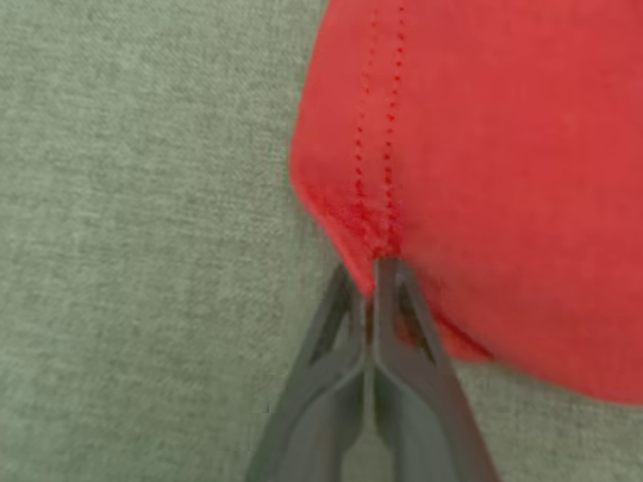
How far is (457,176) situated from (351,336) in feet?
0.098

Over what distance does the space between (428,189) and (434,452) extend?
41 mm

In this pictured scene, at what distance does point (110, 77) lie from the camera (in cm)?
11.5

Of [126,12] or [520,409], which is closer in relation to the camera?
[520,409]

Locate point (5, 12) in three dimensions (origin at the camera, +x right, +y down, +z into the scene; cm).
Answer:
(-6.5, -4.7, 12.0)

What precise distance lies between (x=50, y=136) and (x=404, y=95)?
0.067 m

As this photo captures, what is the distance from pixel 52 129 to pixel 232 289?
0.047m

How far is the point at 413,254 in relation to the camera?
0.094m

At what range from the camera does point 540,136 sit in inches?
3.53

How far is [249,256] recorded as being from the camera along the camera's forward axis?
0.342 feet

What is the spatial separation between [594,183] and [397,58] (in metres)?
0.038

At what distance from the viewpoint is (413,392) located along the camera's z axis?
0.072 metres

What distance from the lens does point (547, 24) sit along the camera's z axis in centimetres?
9.1

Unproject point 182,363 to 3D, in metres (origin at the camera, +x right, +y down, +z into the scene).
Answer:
(-0.023, 0.020, 0.100)

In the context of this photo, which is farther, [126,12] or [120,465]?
[126,12]

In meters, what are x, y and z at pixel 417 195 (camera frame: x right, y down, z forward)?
(0.015, -0.007, 0.092)

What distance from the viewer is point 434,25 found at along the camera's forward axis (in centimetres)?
9.3

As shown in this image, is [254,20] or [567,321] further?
[254,20]

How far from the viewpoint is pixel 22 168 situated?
0.359ft

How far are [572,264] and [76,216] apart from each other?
0.085m

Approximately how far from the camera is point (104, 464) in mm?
96
